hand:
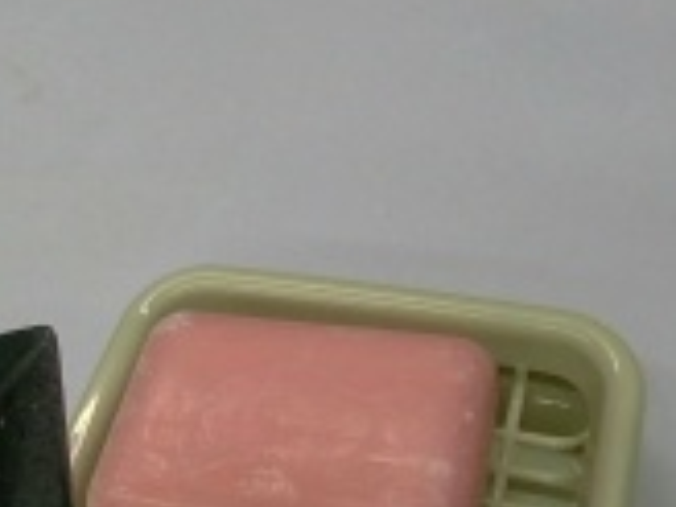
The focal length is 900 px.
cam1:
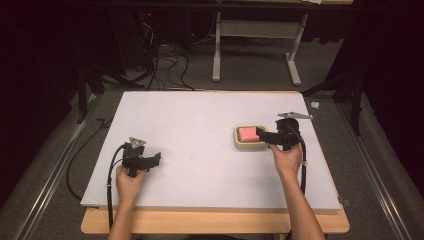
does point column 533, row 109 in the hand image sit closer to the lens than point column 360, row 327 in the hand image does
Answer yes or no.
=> No.
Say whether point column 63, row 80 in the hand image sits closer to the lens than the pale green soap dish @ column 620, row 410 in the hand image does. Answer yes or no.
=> No.
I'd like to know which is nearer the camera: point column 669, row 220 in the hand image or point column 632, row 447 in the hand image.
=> The nearer one is point column 632, row 447 in the hand image.
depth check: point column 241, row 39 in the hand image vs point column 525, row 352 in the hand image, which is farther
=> Point column 241, row 39 in the hand image, I'd say.
